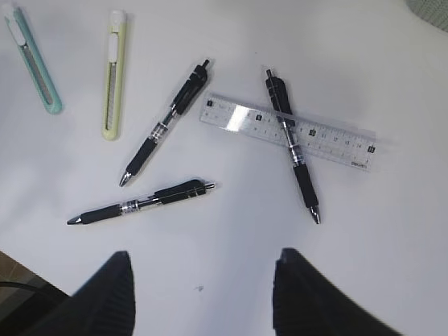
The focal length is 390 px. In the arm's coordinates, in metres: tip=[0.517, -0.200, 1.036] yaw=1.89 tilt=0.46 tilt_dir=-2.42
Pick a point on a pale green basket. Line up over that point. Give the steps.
Pale green basket: pixel (441, 14)
Where the gripper would land: (246, 203)
Offset right in the picture ~ 0.158 m
Offset up in the picture ~ 0.155 m
Picture right, in the arm's axes = (cos(yaw), sin(yaw)) = (cos(1.89), sin(1.89)) = (-0.314, 0.949)
Picture up, in the arm's axes = (-sin(yaw), cos(yaw)) = (-0.949, -0.314)
Move = offset right * picture right + offset up * picture up = 0.158 * (-0.314, 0.949) + 0.155 * (-0.949, -0.314) = (-0.197, 0.101) m
New position = tip + move = (0.517, -0.200) + (-0.197, 0.101) = (0.320, -0.099) m
Length of the move = sqrt((-0.197)**2 + 0.101**2) = 0.221 m
Lined up before the move (within 0.02 m)? 0.221 >= 0.02, so no
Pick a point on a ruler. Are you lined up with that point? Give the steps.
Ruler: pixel (349, 147)
Where the gripper would land: (246, 203)
Offset right in the picture ~ 0.089 m
Offset up in the picture ~ 0.051 m
Picture right, in the arm's axes = (cos(yaw), sin(yaw)) = (cos(1.89), sin(1.89)) = (-0.314, 0.949)
Picture up, in the arm's axes = (-sin(yaw), cos(yaw)) = (-0.949, -0.314)
Move = offset right * picture right + offset up * picture up = 0.089 * (-0.314, 0.949) + 0.051 * (-0.949, -0.314) = (-0.076, 0.068) m
New position = tip + move = (0.517, -0.200) + (-0.076, 0.068) = (0.441, -0.132) m
Length of the move = sqrt((-0.076)**2 + 0.068**2) = 0.102 m
Lined up (within 0.02 m)? 0.102 >= 0.02, so no
